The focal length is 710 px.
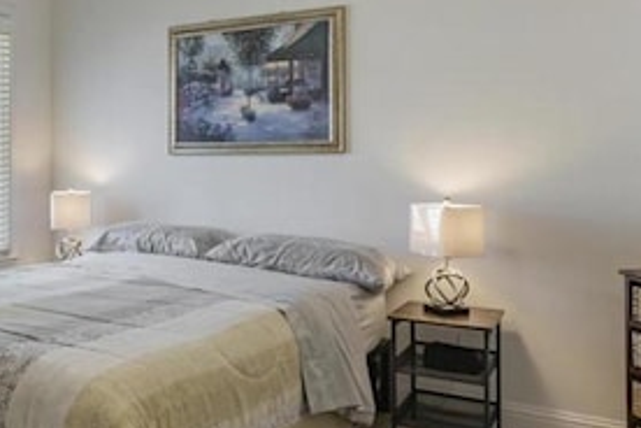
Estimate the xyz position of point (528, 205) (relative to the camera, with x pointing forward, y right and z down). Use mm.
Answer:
(3615, 930, -52)

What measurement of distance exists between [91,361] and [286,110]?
95.7 inches

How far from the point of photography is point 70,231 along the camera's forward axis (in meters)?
4.61

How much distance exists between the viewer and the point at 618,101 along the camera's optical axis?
11.3 feet

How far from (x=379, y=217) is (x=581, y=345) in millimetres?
1060

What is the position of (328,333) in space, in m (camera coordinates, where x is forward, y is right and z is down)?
(2.85, 0.01, 0.45)

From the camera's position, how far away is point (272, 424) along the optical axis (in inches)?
95.4

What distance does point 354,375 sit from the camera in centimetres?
291

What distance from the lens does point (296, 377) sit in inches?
103

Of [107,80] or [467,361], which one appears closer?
[467,361]

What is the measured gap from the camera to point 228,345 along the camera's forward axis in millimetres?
2276

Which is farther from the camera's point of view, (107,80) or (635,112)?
(107,80)

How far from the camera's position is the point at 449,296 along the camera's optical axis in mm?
3773

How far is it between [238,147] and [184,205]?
1.73ft

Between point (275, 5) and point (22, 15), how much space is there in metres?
1.78

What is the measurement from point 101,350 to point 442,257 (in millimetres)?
1909

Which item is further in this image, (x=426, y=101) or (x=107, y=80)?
(x=107, y=80)

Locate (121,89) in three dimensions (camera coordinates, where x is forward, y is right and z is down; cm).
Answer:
(451, -132, -83)

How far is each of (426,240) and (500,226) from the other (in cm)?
46

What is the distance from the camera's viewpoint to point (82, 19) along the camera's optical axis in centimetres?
459

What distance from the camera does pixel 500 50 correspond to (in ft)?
11.9
